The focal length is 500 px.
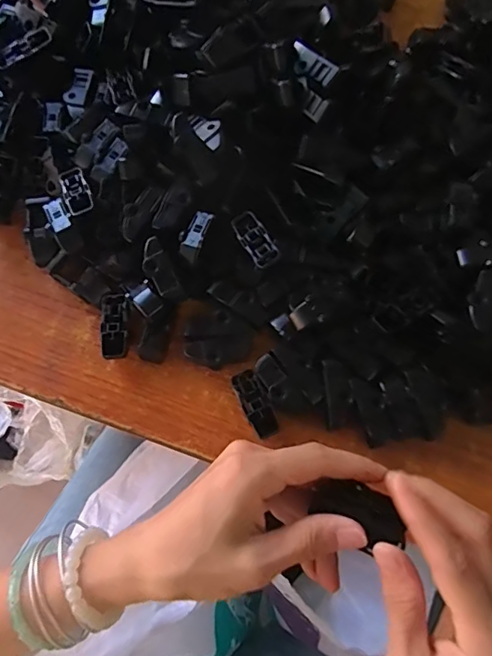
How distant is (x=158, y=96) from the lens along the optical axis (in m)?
0.38

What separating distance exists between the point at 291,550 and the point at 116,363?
18.2cm

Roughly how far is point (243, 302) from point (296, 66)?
181mm

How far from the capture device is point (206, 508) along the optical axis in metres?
0.24

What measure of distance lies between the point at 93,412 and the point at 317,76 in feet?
0.94

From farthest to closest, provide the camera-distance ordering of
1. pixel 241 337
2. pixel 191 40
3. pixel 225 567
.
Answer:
pixel 191 40 → pixel 241 337 → pixel 225 567

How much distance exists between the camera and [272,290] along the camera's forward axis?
0.35 m

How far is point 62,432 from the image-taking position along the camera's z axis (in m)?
0.65

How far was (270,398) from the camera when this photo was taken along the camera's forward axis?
327 mm

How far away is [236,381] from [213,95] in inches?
8.10

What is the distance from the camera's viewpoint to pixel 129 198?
0.35 metres

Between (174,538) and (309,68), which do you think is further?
(309,68)

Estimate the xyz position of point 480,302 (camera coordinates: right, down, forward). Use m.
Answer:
(0.152, -0.017, 0.322)

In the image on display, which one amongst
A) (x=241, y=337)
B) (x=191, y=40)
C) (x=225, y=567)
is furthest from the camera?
(x=191, y=40)

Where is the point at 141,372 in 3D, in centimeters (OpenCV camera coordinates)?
(-7.4, 3.2, 35.1)

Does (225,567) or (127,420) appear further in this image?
(127,420)

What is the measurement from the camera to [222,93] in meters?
0.36

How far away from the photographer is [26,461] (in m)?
0.83

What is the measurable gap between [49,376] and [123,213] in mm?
127

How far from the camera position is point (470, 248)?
1.108ft

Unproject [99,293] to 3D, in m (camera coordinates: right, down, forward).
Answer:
(-0.107, -0.025, 0.360)

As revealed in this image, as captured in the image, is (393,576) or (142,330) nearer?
(393,576)

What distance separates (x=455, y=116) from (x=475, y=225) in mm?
90
